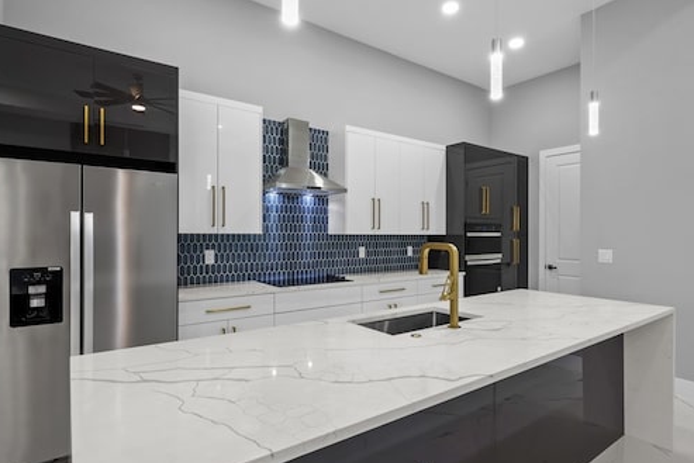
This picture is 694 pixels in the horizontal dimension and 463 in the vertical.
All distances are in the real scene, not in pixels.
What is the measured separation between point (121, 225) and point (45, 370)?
0.83 m

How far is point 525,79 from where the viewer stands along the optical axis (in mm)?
5165

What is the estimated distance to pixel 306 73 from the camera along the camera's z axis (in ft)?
13.1

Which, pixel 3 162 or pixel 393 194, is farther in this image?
pixel 393 194

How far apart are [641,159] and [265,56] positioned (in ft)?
10.9

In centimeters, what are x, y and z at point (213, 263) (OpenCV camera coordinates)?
(-107, 26, 340)

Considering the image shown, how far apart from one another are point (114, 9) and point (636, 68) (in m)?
4.08

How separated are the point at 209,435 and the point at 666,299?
3660 millimetres

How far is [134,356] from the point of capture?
4.54 ft

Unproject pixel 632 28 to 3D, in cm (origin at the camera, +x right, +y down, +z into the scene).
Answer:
(240, -170, 339)

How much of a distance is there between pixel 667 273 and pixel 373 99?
10.4 feet

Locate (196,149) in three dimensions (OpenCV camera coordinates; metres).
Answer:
(-1.07, -0.58, 3.05)

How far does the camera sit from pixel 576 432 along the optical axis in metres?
2.09

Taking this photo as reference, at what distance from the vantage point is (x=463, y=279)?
426 cm

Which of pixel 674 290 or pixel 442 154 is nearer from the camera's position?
pixel 674 290

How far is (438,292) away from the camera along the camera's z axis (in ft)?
13.5

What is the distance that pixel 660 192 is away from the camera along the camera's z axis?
3185mm

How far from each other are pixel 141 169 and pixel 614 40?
3.89 metres

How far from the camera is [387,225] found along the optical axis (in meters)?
4.14

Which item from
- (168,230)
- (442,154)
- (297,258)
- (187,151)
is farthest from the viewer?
(442,154)

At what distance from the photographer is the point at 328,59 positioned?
415 cm

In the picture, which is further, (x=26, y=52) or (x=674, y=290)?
(x=674, y=290)

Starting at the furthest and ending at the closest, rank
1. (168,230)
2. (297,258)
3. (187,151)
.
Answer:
(297,258) → (187,151) → (168,230)
